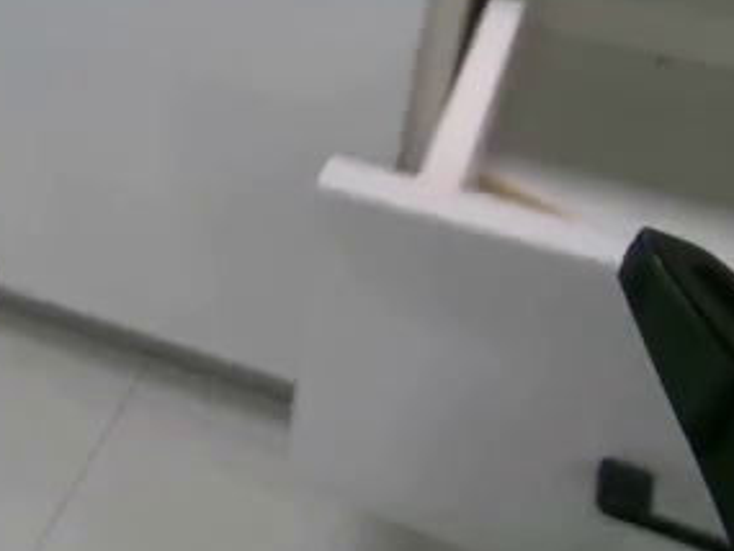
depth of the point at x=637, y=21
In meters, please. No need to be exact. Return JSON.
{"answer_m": 0.69}

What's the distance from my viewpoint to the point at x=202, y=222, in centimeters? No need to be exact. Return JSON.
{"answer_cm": 64}

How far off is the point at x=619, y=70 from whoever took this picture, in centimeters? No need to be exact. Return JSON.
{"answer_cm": 69}

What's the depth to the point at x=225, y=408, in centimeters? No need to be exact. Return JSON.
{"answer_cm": 83}

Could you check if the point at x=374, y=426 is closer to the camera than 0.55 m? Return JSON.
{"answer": true}

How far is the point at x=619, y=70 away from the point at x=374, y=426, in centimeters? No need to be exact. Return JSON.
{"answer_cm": 42}

